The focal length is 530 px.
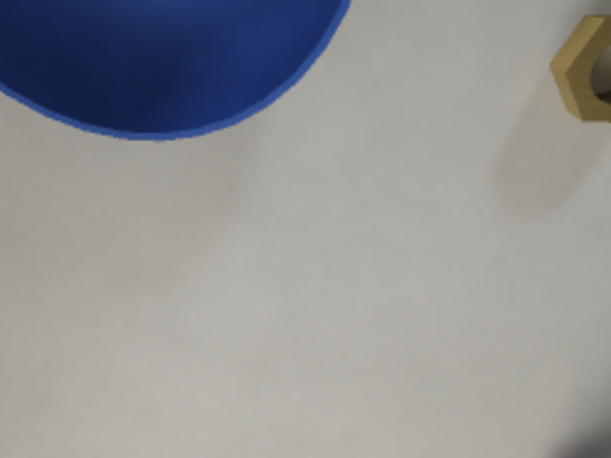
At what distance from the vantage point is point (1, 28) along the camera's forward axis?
0.698 ft

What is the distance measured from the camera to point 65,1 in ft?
0.726

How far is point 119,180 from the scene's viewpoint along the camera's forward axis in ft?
0.859

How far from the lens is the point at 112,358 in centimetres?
31.1

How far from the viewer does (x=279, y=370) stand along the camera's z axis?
0.304 metres

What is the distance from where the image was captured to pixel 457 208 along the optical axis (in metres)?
0.249
